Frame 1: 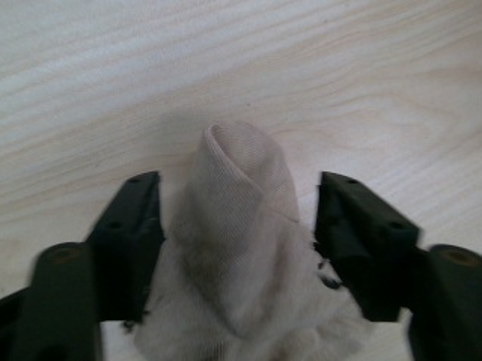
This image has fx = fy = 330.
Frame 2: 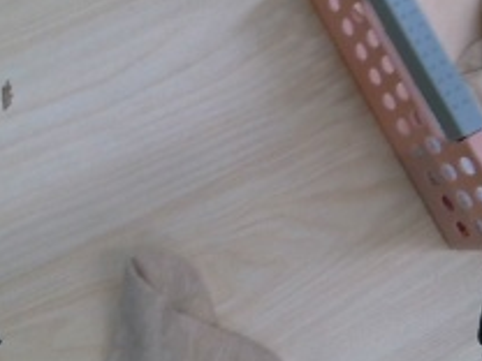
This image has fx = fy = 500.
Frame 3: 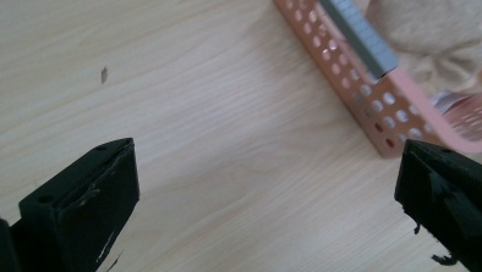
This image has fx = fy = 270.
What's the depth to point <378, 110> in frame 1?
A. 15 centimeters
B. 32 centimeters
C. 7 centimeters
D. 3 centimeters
A.
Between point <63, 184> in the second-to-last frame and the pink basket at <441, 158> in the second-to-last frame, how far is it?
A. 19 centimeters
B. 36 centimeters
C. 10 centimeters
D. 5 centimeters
A.
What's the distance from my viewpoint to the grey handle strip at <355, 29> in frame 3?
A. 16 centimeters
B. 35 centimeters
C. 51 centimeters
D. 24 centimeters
A.
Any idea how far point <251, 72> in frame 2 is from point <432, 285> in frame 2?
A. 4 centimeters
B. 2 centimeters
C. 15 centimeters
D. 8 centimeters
C.
